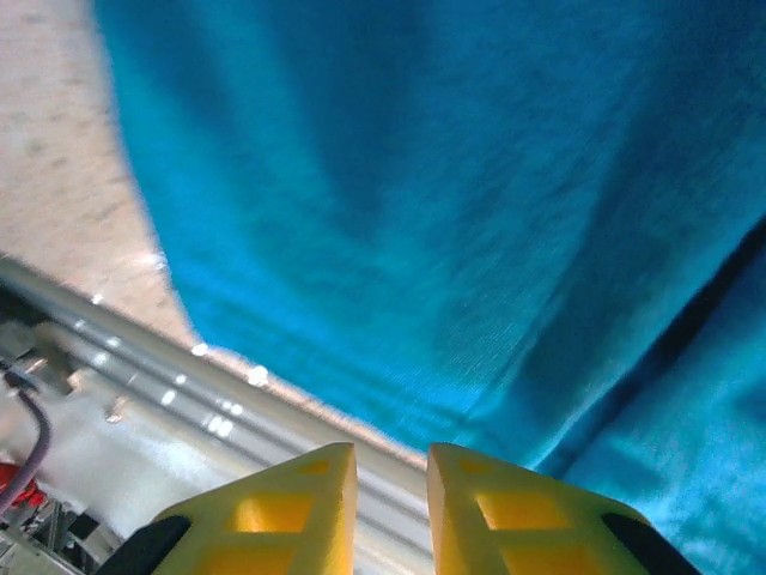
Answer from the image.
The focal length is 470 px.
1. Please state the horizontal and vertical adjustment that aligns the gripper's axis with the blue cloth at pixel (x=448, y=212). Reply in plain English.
To center the blue cloth at pixel (x=448, y=212) on the tool axis, the gripper moves 0.009 m to the right and 0.049 m up.
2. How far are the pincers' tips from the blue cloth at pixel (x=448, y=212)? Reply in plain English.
The blue cloth at pixel (x=448, y=212) sits 0.051 m from the gripper's fingertips.
